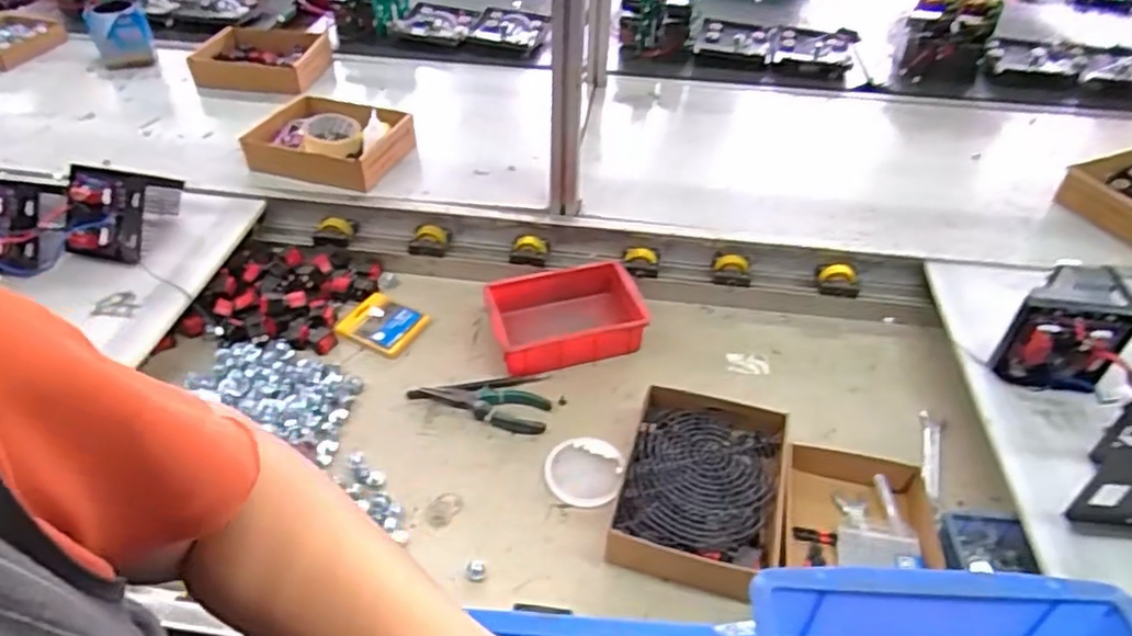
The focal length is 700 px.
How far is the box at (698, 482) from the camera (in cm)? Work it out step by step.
Opposite edges: (731, 400), (682, 585)
Physical size: about 20.3 cm
Size in pixels = sqrt((731 - 682)^2 + (585 - 400)^2) = 191 px
Distance = focal length * physical size / size in pixels = 700 * 20.3 / 191 = 74.4 cm
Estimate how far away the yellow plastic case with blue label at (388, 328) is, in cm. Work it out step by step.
Opposite edges: (335, 328), (431, 319)
Physical size: about 13.0 cm
Size in pixels = sqrt((431 - 335)^2 + (328 - 319)^2) = 96 px
Distance = focal length * physical size / size in pixels = 700 * 13.0 / 96 = 94.8 cm
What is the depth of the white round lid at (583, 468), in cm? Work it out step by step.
Opposite edges: (543, 472), (623, 472)
Physical size: about 9.0 cm
Size in pixels = 623 - 543 = 80 px
Distance = focal length * physical size / size in pixels = 700 * 9.0 / 80 = 78.8 cm
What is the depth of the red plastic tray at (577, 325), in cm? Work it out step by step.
Opposite edges: (493, 335), (645, 302)
Physical size: about 20.8 cm
Size in pixels = sqrt((645 - 493)^2 + (335 - 302)^2) = 156 px
Distance = focal length * physical size / size in pixels = 700 * 20.8 / 156 = 93.3 cm
